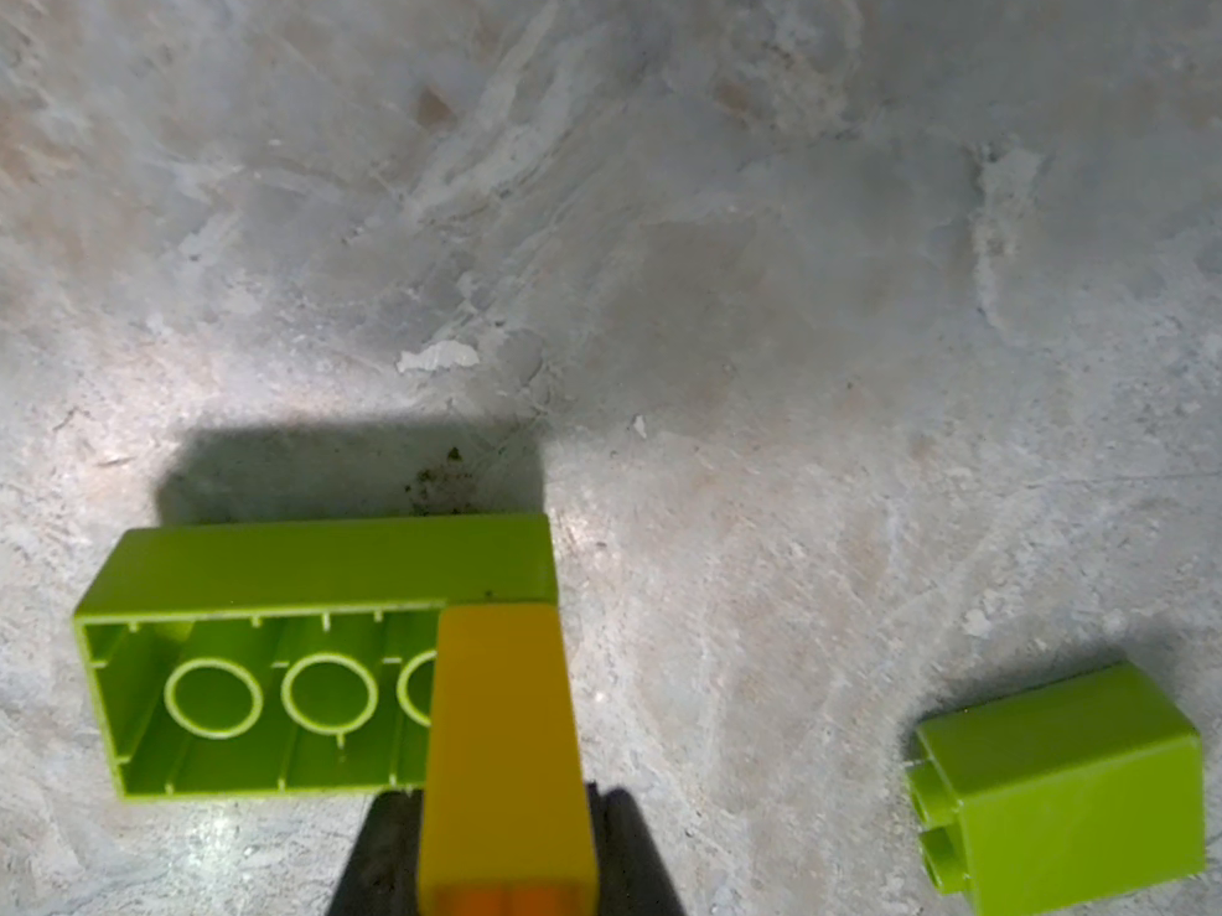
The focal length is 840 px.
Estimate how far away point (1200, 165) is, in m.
0.12
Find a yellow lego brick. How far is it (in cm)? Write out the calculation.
Location: (506, 829)
Opposite edges: (420, 858), (595, 858)
Size in the image = 595 - 420 = 175 px
True size: about 1.5 cm
Depth = focal length * true size / size in the image = 840 * 1.5 / 175 = 7.2 cm
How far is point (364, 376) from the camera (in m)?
0.12
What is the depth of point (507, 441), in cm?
12.7
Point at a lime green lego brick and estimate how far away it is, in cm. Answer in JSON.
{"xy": [1051, 779], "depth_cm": 13.7}
